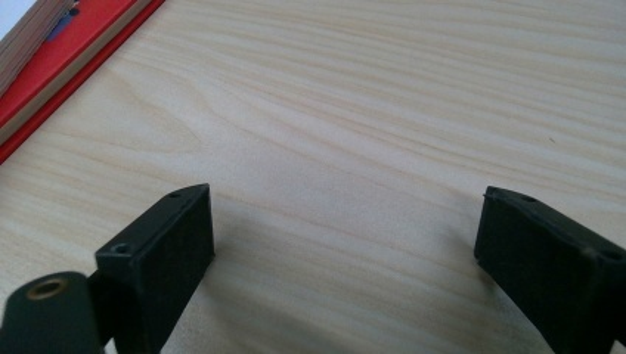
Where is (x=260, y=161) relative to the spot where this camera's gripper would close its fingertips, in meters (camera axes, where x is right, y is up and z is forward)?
(-0.028, 0.012, 0.003)

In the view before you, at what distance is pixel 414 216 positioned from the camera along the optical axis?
0.345 ft

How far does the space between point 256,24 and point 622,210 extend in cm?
16.2

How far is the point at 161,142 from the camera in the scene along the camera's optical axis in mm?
120

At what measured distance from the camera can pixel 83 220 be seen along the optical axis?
0.344 feet

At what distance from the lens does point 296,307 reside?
9.2cm

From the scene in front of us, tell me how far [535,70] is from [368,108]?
0.253 feet

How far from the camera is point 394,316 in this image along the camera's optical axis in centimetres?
9.0

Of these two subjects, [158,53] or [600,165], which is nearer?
[600,165]

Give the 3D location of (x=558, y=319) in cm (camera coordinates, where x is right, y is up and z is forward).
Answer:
(4.8, -2.8, 6.2)

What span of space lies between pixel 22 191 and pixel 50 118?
0.105ft

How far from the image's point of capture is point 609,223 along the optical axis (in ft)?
0.34

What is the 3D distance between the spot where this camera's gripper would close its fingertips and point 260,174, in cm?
2.8

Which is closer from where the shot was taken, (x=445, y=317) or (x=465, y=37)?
(x=445, y=317)

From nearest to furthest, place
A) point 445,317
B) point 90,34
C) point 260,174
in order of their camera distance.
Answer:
1. point 445,317
2. point 260,174
3. point 90,34

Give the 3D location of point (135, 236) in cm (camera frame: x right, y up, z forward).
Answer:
(-3.4, -1.1, 6.1)

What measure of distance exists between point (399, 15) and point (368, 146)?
81 millimetres

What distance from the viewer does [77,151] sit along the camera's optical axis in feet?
0.39

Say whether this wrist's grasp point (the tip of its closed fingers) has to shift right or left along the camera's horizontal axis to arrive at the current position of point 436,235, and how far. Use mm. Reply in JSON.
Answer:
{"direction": "right", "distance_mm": 31}

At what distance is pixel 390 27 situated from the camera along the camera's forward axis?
0.15 meters

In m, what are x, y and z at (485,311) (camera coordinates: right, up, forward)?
(0.049, -0.039, 0.091)

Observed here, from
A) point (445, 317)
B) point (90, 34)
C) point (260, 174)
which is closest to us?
point (445, 317)

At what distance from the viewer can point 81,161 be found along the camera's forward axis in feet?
0.38

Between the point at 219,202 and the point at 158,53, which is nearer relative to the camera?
the point at 219,202

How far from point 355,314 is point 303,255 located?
2.3cm

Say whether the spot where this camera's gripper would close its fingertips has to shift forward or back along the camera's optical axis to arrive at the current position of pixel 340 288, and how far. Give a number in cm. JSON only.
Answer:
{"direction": "back", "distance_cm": 1.8}

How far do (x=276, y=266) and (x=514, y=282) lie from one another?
0.204ft
